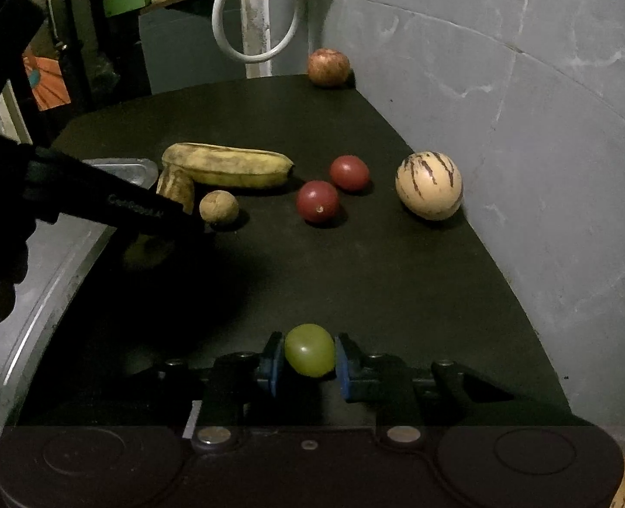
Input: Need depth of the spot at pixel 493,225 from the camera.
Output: In camera coordinates, the spot at pixel 493,225 has a depth of 22.1cm.
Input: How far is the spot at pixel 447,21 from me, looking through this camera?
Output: The distance between the lens and the spot at pixel 447,21 is 20.5cm.
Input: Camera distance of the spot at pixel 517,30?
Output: The range from the camera to the spot at pixel 517,30 is 14.0cm.
